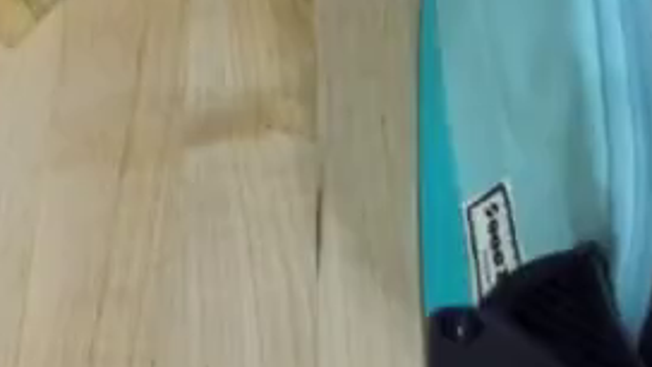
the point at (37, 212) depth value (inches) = 11.7
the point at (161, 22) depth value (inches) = 12.8
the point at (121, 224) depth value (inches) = 11.5
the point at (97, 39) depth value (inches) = 12.8
